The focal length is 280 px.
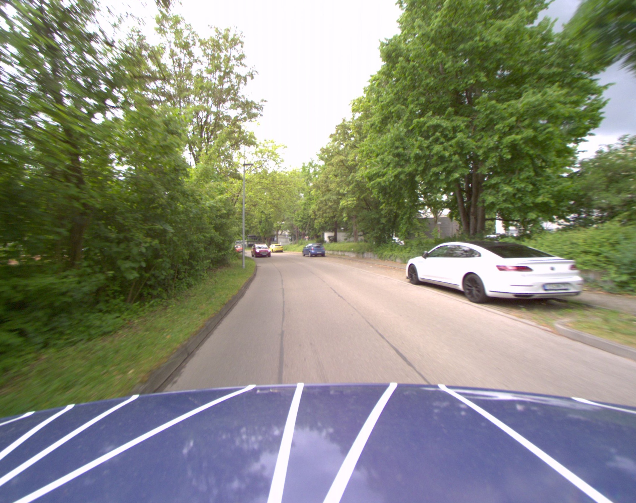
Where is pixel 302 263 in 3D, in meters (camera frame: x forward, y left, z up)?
(21.60, 1.32, -0.92)

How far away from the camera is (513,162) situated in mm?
10669

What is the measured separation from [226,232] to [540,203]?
15.3 metres

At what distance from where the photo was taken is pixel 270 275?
14852 millimetres

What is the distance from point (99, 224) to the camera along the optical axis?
534cm

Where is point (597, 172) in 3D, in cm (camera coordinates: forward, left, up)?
(1059, -1004, 285)

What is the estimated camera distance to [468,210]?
637 inches

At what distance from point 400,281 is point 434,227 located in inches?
2119

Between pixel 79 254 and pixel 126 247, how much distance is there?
0.91m

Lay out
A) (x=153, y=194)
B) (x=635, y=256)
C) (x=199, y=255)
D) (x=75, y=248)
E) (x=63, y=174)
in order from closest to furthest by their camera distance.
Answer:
(x=63, y=174) < (x=75, y=248) < (x=153, y=194) < (x=635, y=256) < (x=199, y=255)

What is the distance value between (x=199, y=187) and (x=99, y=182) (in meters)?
4.18

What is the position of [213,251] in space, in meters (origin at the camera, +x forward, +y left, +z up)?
(14.02, 5.50, 0.01)

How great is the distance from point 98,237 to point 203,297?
3.05 m

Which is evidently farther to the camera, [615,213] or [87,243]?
[615,213]

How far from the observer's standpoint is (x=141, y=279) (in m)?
5.64

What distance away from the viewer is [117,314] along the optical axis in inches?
213

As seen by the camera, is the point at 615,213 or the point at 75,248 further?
the point at 615,213

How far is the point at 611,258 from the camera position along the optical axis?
707 centimetres

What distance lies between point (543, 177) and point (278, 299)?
37.0 feet

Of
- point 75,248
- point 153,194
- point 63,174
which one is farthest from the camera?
point 153,194

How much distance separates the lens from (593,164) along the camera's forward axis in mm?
10058

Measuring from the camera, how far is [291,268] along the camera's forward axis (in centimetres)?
1831

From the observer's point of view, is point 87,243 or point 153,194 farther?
point 153,194
